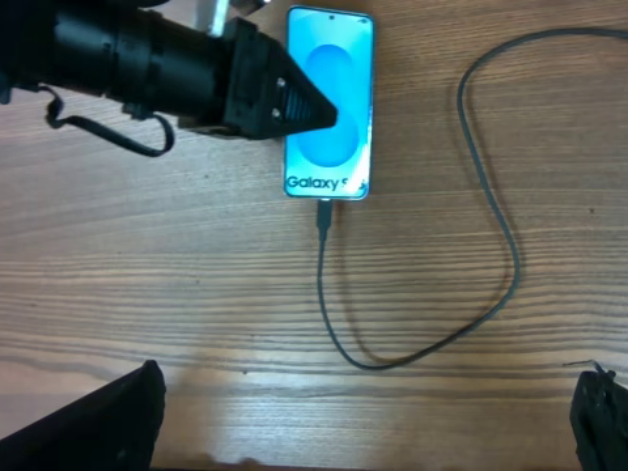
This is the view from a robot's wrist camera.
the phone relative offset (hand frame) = left 0.032 meters, up 0.076 meters and forward 0.297 meters
